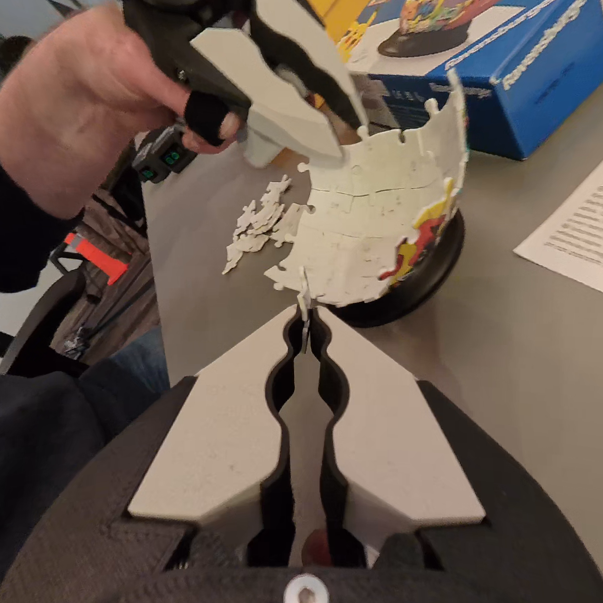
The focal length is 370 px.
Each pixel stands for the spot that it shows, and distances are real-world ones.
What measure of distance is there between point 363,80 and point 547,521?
0.901 ft

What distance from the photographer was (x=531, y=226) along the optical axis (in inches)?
6.72

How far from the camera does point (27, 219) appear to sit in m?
0.333

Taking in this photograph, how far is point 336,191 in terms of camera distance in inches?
9.01

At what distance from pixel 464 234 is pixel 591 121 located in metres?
0.070

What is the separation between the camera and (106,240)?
2.500 metres

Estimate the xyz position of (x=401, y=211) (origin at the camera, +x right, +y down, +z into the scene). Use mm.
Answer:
(52, -44, 196)

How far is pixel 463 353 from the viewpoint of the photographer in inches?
6.27

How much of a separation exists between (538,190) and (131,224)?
222.2 centimetres

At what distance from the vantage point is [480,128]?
200mm

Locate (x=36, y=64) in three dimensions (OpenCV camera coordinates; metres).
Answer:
(-0.170, -0.149, 0.262)

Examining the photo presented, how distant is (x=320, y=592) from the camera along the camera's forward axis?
0.047 meters

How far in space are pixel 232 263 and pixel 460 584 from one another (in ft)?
1.090

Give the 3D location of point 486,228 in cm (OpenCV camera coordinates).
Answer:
(9.1, -3.4, 18.7)

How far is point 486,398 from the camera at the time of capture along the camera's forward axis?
142 millimetres

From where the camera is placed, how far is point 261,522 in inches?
2.67
